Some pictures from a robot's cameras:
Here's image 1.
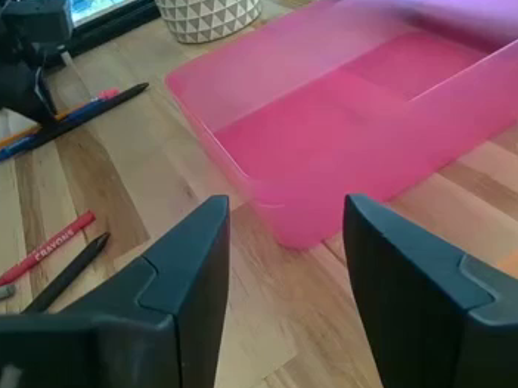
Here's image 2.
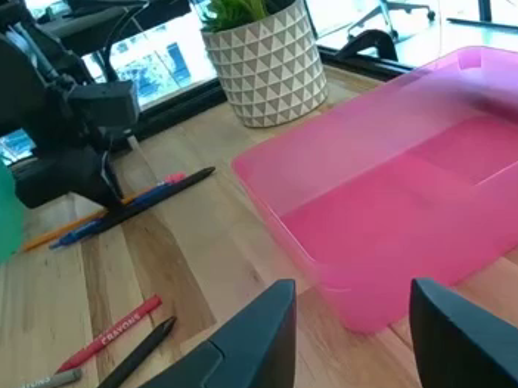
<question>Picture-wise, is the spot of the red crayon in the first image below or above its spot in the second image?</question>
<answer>Above</answer>
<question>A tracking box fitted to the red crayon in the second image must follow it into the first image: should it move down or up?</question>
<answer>Up</answer>
